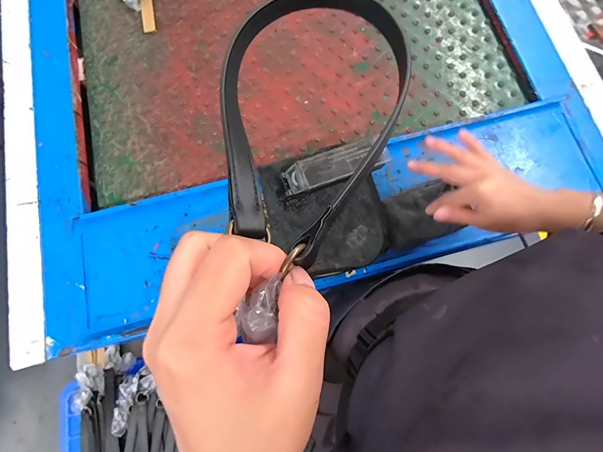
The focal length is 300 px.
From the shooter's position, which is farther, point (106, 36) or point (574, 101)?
point (106, 36)

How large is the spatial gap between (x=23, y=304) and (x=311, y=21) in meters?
0.698

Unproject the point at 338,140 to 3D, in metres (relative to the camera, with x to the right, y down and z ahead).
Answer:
(0.066, -0.152, 0.531)

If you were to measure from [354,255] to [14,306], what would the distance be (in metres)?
0.517

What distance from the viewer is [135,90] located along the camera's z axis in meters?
0.587

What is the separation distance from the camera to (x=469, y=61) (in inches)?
21.90

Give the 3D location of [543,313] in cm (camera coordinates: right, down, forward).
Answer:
(15.9, 5.8, 19.4)

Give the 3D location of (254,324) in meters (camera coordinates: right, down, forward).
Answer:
(-0.019, 0.041, 0.127)

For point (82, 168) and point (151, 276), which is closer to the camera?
point (151, 276)

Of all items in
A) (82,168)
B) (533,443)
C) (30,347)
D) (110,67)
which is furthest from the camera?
(110,67)

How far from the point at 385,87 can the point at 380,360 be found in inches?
19.17

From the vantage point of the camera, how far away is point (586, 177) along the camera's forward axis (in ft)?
1.562

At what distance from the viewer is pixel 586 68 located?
20.72 inches

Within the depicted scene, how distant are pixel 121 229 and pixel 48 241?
12.0 centimetres

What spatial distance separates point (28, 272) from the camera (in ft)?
1.606

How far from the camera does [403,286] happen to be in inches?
14.64

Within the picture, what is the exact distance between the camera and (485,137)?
0.502m

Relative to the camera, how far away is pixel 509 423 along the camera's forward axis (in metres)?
0.156

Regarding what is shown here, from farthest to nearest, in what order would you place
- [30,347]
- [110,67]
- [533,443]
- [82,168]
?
1. [110,67]
2. [82,168]
3. [30,347]
4. [533,443]

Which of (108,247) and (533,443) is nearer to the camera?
(533,443)

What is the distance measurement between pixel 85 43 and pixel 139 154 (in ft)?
0.933

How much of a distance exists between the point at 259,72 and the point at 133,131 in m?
0.254

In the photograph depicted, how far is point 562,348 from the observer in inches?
6.77
